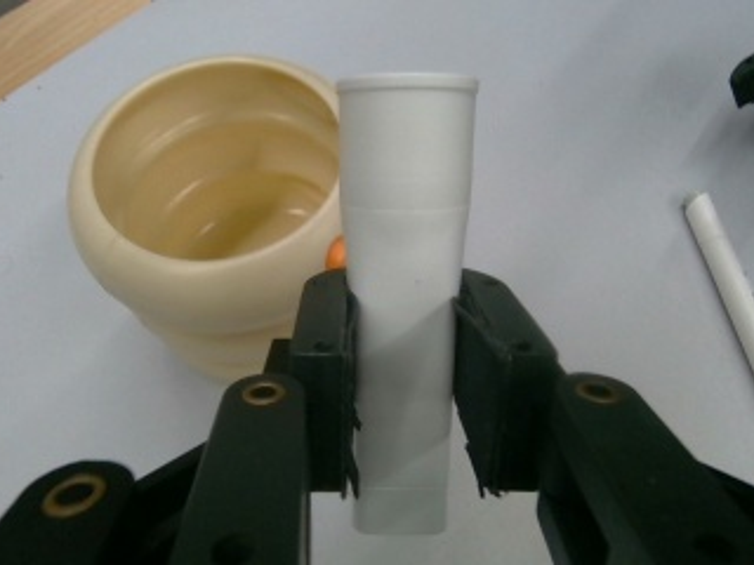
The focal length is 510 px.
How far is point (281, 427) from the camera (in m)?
0.06
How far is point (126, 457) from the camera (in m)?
0.21
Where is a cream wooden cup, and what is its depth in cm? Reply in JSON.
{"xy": [203, 229], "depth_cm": 23.2}
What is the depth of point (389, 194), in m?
0.08
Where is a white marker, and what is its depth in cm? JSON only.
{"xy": [404, 295], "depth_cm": 8.6}
